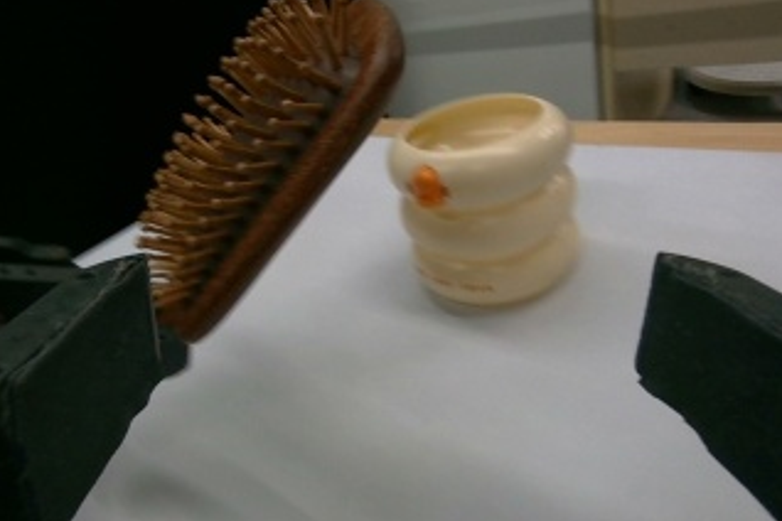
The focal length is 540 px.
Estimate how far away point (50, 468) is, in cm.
6.5
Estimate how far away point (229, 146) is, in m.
0.17
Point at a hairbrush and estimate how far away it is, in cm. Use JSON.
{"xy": [303, 87], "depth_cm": 16.1}
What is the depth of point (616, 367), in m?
0.25
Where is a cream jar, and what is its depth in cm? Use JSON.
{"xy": [483, 178], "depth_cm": 26.4}
